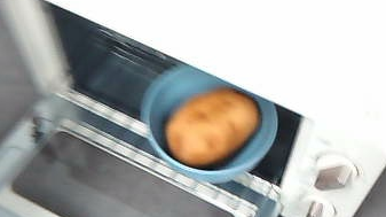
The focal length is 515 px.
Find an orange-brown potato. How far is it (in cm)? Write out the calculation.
Pixel: (213, 126)
Opposite edges: (189, 100), (234, 153)
Apparent size = sqrt((234 - 189)^2 + (153 - 100)^2) = 70 px
Real size ≈ 6.4 cm
Distance from the camera = focal length * real size / apparent size = 515 * 6.4 / 70 = 47.1 cm
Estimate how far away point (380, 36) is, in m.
0.43
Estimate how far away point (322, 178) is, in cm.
42.8
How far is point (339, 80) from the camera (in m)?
0.40
